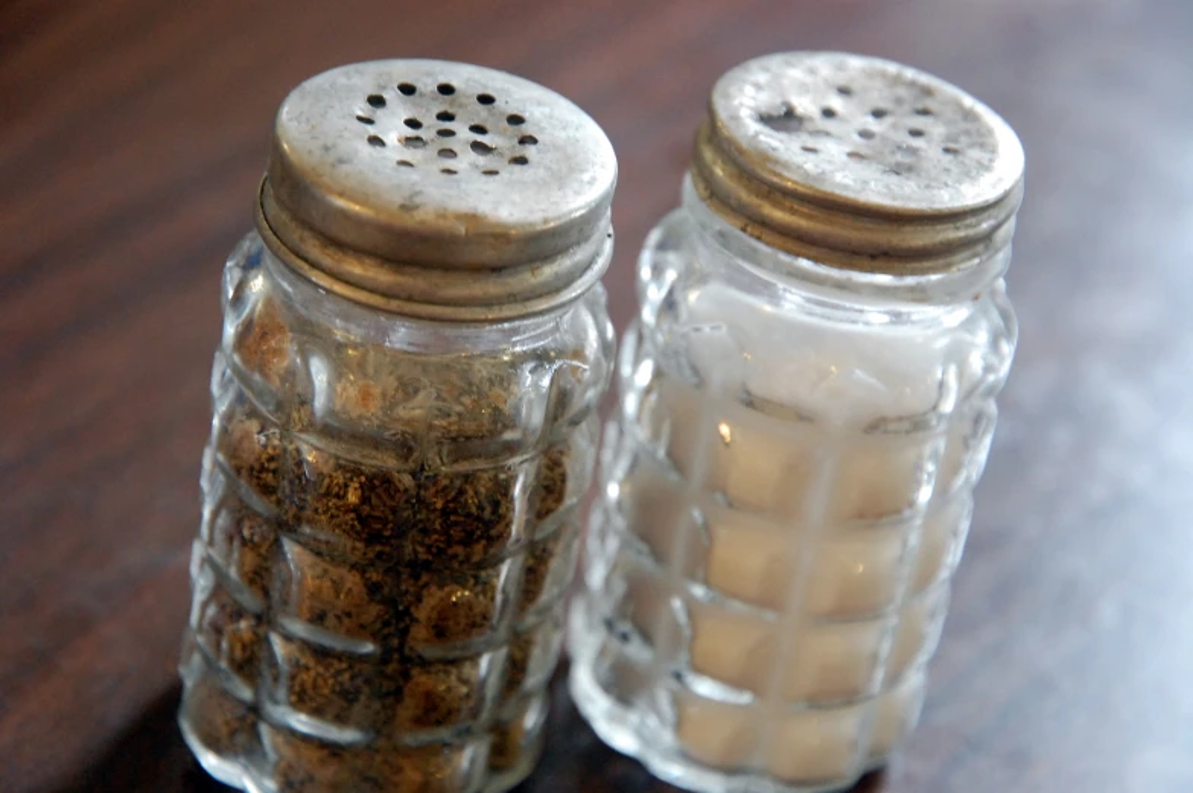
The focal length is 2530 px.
The point at (728, 618) appears at a camera distance of thirty-two centimetres.
As far as I can tell, the perforated metal cap seen at (440, 189) is twenty-seven centimetres from the camera.
The salt shaker seen at (801, 425) lies at roughly thirty centimetres from the camera.
The point at (825, 527) is at a depth of thirty-one centimetres.
